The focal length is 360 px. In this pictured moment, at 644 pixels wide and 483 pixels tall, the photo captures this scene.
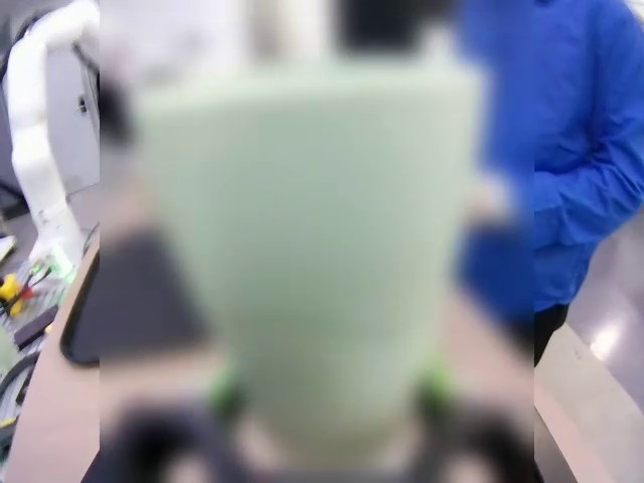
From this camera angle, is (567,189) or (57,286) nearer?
(567,189)

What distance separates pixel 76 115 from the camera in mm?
3135

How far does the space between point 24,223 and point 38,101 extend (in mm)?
3528

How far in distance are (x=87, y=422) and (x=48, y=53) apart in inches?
33.25

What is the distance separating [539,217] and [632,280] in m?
1.895

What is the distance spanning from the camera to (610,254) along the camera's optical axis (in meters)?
1.810

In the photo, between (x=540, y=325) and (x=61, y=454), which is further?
(x=540, y=325)

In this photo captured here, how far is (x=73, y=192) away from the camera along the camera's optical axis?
138.98 inches

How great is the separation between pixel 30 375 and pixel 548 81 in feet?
3.337

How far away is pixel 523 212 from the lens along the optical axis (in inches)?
17.94

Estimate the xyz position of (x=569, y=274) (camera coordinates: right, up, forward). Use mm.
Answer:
(410, -41, 517)

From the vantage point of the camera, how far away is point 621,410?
99.4 centimetres

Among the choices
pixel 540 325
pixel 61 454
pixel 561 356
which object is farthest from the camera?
pixel 561 356

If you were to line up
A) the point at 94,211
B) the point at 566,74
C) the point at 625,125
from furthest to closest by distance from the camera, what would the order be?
the point at 94,211
the point at 566,74
the point at 625,125

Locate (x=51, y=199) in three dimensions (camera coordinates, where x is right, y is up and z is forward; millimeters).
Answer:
(-679, 125, 724)

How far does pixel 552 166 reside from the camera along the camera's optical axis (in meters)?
0.461

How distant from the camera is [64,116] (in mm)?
3079

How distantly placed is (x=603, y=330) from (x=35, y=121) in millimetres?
2243

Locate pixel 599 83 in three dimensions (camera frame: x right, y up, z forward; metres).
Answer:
(0.382, 0.232, 0.365)

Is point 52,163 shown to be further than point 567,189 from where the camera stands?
Yes

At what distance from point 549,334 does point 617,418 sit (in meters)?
0.923

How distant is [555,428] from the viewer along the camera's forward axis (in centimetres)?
26.7

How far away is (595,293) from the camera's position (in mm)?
1564
